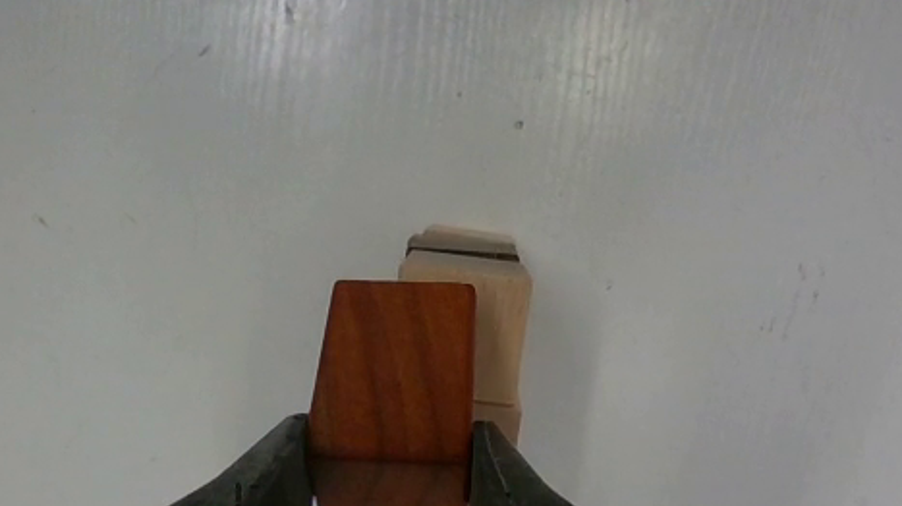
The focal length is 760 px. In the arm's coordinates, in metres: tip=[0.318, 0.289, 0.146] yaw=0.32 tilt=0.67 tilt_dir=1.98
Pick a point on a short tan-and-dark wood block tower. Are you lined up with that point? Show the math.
Short tan-and-dark wood block tower: at (499, 337)
Going straight down, the gripper lands at: (390, 435)
Error right in the image ≈ 0.021 m
Error up in the image ≈ 0.014 m
Image right, in the arm's axes = (cos(yaw), sin(yaw)) = (cos(0.32), sin(0.32)) = (0.949, 0.315)
Image up, in the arm's axes = (-sin(yaw), cos(yaw)) = (-0.315, 0.949)
Move = error right × image right + error up × image up = 0.021 × (0.949, 0.315) + 0.014 × (-0.315, 0.949) = (0.016, 0.020) m
Goal = tip + move = (0.318, 0.289) + (0.016, 0.020) = (0.334, 0.309) m
Length of the move = √(0.016² + 0.020²) = 0.026 m
Lined up (within 0.02 m)? 0.026 ≥ 0.02, so no
